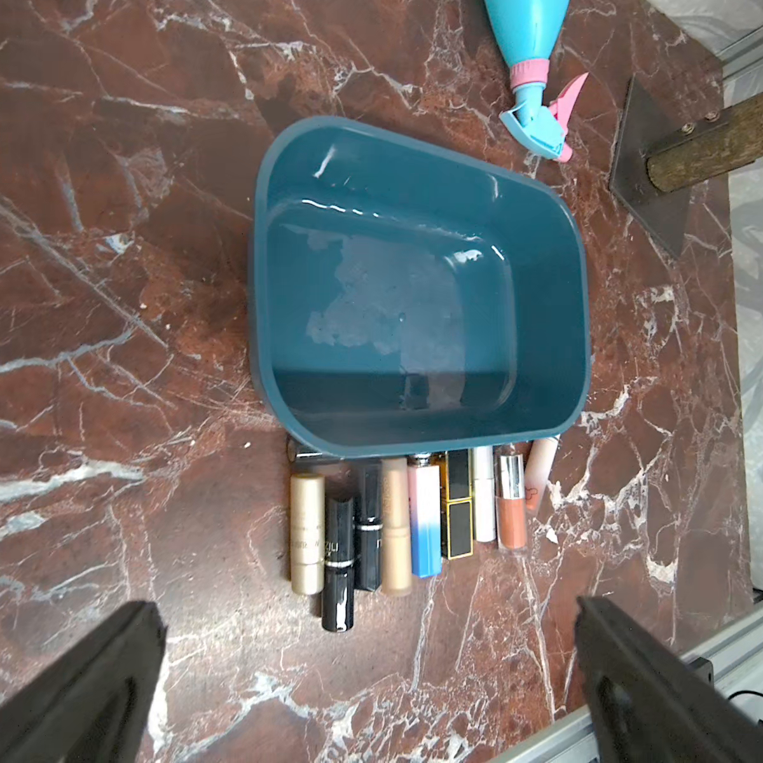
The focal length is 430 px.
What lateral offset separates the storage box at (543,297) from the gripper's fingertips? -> 0.146 m right
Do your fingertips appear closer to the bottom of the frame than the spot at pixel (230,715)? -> no
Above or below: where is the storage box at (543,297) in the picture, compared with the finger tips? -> above
